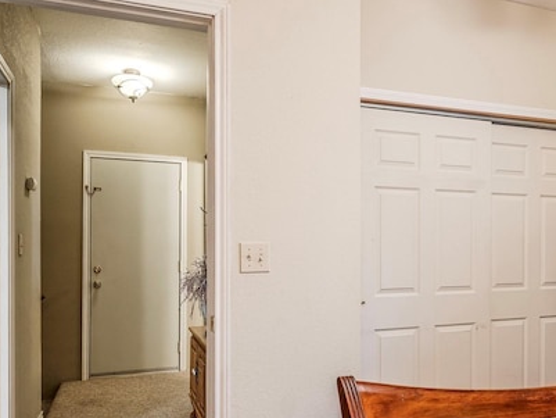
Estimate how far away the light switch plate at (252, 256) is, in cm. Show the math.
Opposite edges: (254, 242), (254, 273)
Real size ~ 11.5 cm
Size in pixels = 273 - 242 = 31 px
Focal length ~ 450 px
Depth = focal length * real size / size in pixels = 450 * 11.5 / 31 = 166.9 cm
